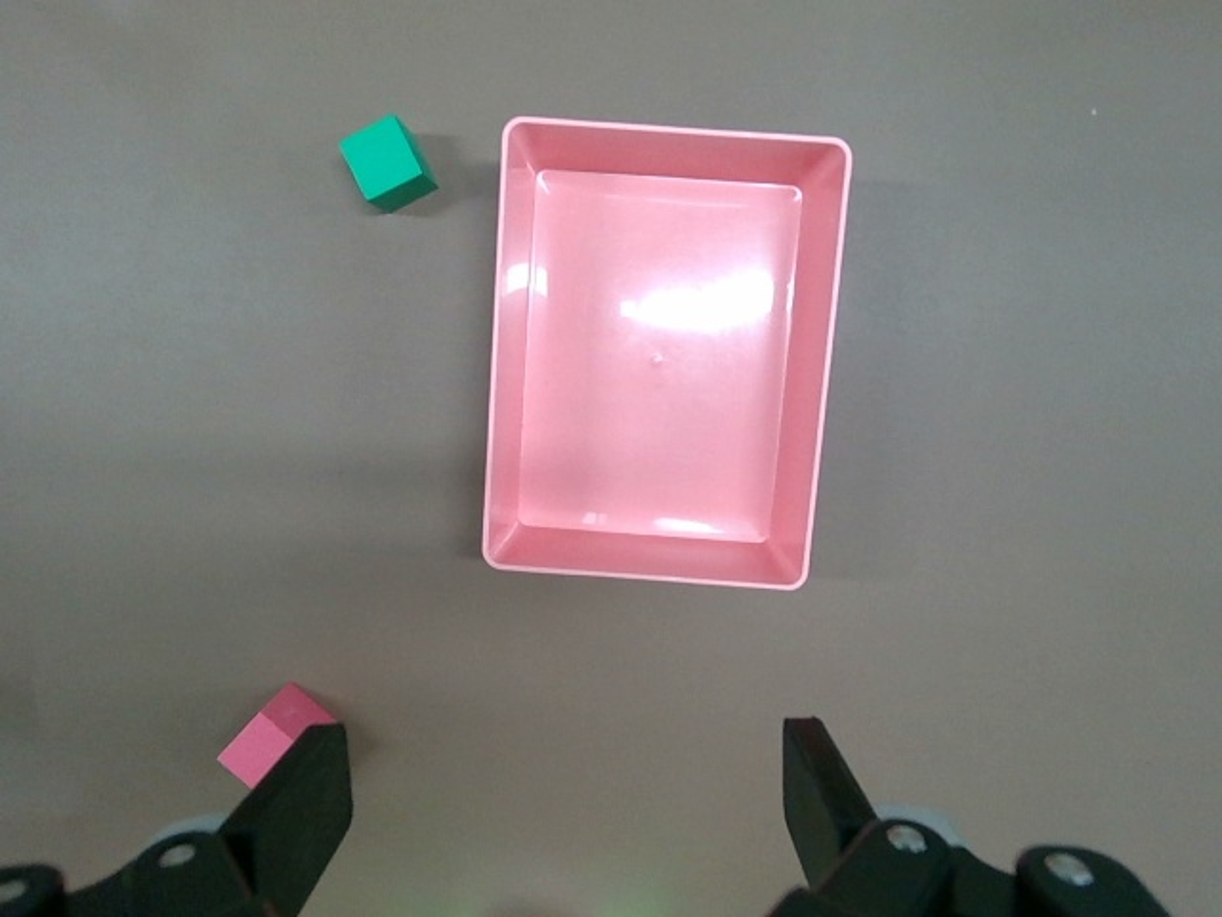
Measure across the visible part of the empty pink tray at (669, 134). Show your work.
Real size ≈ 32.6 cm
Edge pixels: (646, 580), (678, 128)
Size in pixels = sqrt((678 - 646)^2 + (580 - 128)^2) = 453 px
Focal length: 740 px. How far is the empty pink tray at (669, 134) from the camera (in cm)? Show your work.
Depth = focal length * real size / size in pixels = 740 * 32.6 / 453 = 53.3 cm
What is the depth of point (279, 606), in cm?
66.5
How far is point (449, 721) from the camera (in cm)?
67.8
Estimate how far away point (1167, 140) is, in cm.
59.1
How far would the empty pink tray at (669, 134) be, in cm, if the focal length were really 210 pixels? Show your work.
Depth = focal length * real size / size in pixels = 210 * 32.6 / 453 = 15.1 cm
